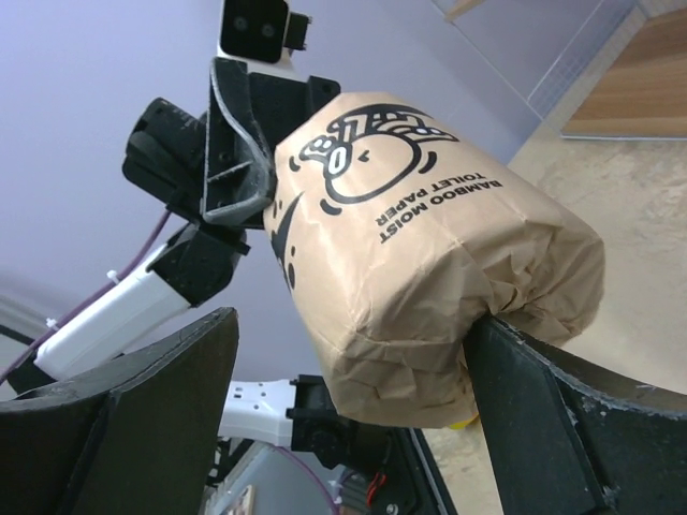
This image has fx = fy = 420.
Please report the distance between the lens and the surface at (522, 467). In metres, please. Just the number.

0.097

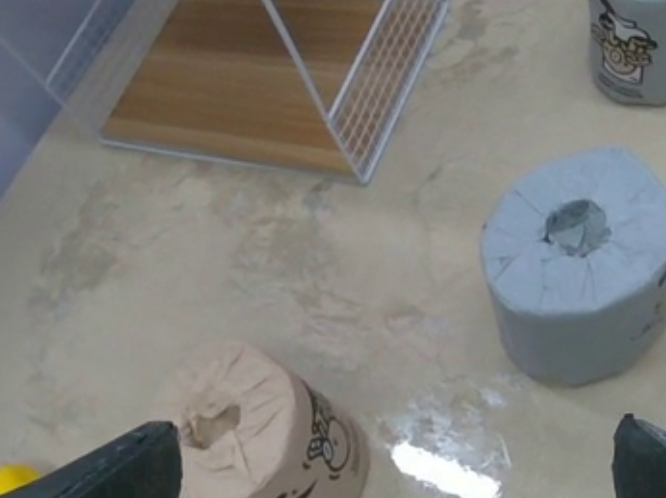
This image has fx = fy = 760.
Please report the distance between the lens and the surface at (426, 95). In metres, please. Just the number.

0.656

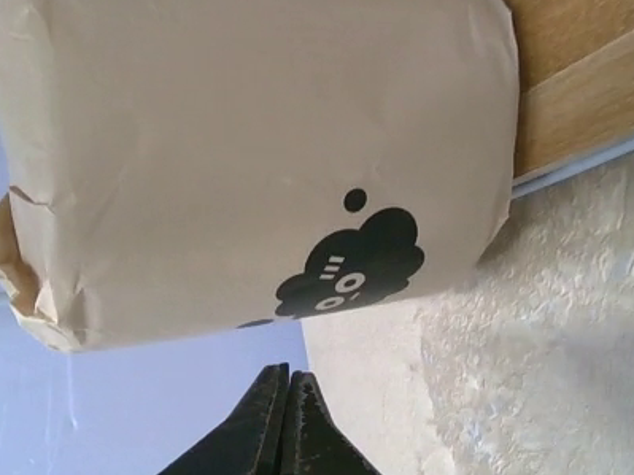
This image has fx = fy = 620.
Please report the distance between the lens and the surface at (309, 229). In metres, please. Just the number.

0.137

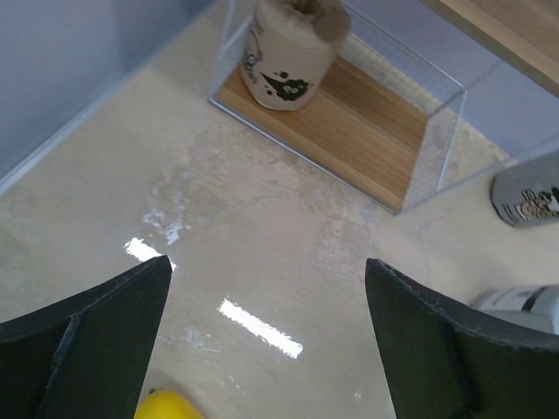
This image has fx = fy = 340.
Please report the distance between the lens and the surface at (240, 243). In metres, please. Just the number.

0.388

